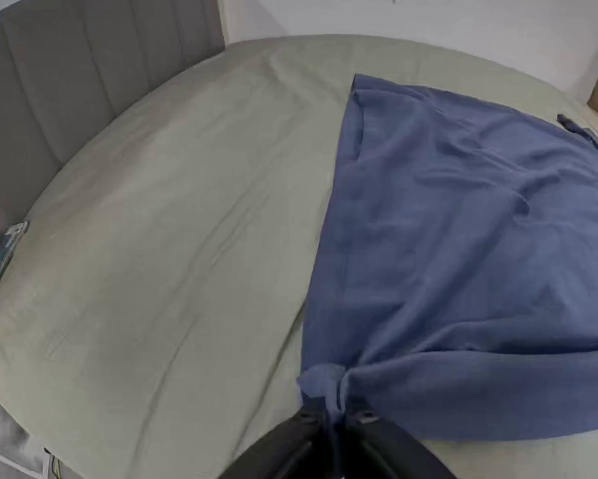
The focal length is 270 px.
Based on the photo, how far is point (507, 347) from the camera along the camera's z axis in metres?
0.12

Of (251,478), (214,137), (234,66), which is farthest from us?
(234,66)

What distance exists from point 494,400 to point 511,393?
0.01m

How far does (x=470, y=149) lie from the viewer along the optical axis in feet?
0.78

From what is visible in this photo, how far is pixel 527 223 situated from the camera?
174 mm

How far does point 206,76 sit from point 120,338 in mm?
563

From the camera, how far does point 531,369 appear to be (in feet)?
0.33

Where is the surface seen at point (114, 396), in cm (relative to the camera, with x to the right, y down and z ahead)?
(-11.5, 8.6, 12.2)

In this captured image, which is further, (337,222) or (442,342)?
(337,222)

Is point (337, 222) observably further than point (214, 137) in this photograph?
No

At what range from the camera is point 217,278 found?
169 millimetres

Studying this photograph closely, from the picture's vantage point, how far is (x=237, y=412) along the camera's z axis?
0.12 m

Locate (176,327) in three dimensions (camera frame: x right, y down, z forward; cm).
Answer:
(-7.5, 5.0, 14.9)

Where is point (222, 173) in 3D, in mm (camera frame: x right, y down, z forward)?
(-71, -61, 245)

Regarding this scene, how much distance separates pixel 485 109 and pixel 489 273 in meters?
0.31

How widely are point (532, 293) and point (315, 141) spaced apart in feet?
0.76

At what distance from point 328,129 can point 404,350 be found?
237 mm

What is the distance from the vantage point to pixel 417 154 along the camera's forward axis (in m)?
0.23

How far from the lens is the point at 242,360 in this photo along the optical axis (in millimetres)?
133

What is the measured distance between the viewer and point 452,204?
19.1 centimetres

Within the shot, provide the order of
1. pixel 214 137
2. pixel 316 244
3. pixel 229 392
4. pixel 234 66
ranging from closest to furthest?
pixel 229 392 → pixel 316 244 → pixel 214 137 → pixel 234 66

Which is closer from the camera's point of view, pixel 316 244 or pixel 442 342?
pixel 442 342

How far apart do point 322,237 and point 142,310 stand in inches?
5.08
